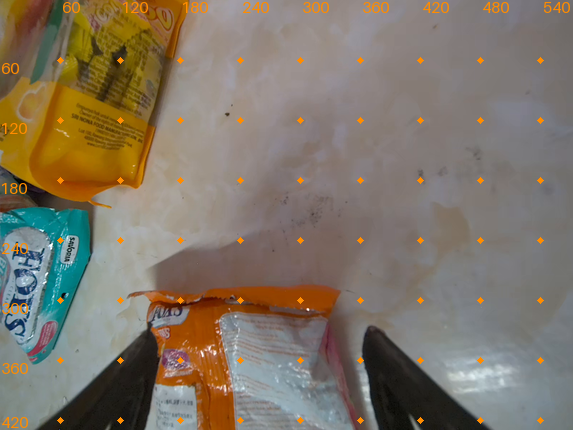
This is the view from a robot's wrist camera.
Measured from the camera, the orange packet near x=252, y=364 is 125 mm away.
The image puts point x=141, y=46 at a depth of 135 mm.
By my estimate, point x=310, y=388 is 116 mm from the camera.
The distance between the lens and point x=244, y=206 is 150 mm.
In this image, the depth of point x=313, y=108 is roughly 137 mm.
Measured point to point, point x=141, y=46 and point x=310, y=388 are 199 mm apart.
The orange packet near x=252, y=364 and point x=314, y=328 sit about 39 mm from each other.
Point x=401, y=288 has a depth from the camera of 125 mm.
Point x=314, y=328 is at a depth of 116 mm.
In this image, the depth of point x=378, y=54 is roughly 128 mm.
